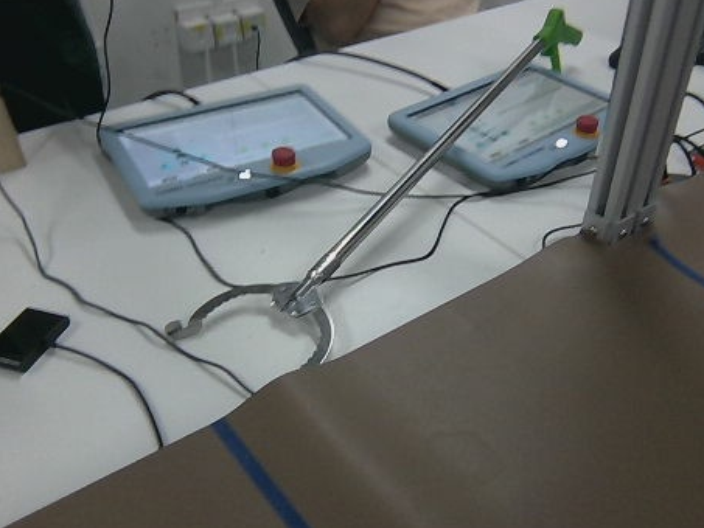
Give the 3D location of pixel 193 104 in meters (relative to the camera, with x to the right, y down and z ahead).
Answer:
(-0.223, -0.224, 1.043)

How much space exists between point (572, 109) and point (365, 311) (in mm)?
488

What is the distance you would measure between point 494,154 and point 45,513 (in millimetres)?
659

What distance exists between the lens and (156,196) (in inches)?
33.45

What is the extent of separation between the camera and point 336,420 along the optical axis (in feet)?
1.58

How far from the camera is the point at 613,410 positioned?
0.48 metres

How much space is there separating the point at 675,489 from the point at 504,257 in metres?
0.37

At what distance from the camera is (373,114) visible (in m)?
1.04

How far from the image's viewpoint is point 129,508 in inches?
17.09

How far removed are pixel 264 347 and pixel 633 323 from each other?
0.33 meters

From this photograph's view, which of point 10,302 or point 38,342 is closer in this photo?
point 38,342

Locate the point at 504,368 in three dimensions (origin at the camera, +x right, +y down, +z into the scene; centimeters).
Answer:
(11.1, 7.6, 51.6)

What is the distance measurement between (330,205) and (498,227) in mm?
200

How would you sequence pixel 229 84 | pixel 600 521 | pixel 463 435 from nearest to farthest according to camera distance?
pixel 600 521
pixel 463 435
pixel 229 84

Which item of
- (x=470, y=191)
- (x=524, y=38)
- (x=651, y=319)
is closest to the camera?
(x=651, y=319)

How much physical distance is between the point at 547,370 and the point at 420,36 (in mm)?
888

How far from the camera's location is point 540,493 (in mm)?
435

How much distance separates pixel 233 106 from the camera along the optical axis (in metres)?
1.02

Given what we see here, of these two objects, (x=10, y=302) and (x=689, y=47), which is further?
(x=10, y=302)

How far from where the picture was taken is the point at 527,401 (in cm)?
49.2

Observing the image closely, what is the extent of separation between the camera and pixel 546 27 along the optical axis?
1064 millimetres

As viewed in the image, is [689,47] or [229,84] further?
[229,84]

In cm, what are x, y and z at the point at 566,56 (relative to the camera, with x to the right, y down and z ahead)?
(36.4, -35.2, 121.8)
